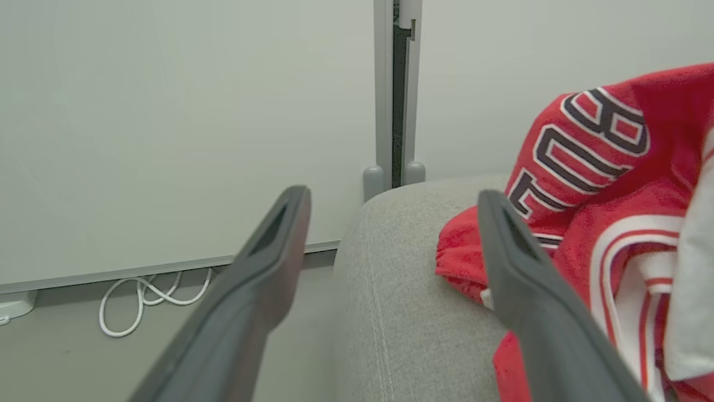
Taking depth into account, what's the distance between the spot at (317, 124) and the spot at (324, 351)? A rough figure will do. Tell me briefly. 39 centimetres or so.
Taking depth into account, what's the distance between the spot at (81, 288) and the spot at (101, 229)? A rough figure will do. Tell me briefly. 21 centimetres or so.
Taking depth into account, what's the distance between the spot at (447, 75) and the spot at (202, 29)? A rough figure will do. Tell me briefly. 40 centimetres or so.
